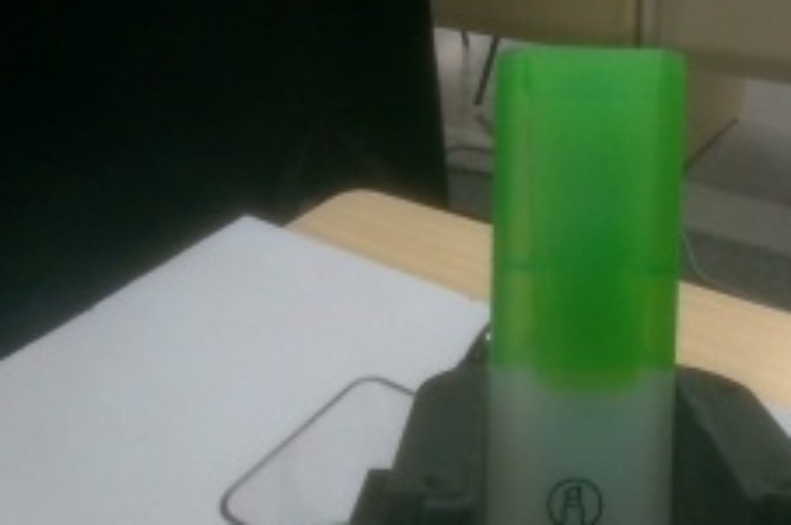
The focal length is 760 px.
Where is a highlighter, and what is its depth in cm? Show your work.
Pixel: (589, 103)
Opposite edges: (493, 418), (671, 425)
Span in pixels = sqrt((671 - 493)**2 + (425 - 418)**2) = 178 px
Physical span ~ 2.0 cm
Distance = focal length * physical span / span in pixels = 760 * 2.0 / 178 = 8.5 cm
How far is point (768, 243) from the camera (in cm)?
169.1
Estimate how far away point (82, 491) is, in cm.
34.4
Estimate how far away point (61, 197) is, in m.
0.80
